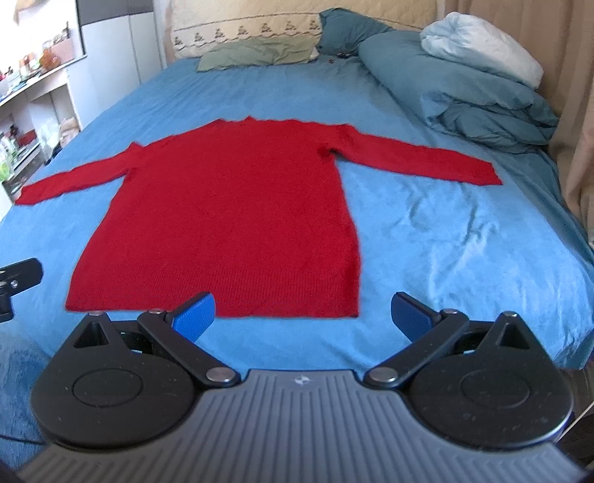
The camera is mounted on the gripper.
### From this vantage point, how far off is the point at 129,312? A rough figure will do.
About 12 inches.

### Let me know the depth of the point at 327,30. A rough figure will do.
About 53 inches.

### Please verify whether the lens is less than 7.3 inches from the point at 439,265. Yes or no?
No.

